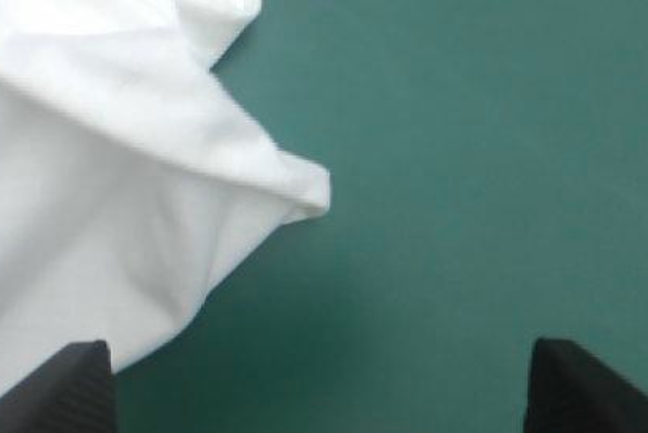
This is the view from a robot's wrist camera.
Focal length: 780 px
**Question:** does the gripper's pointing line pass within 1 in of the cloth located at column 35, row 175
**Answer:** no

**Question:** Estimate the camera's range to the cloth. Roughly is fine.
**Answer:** about 7 in

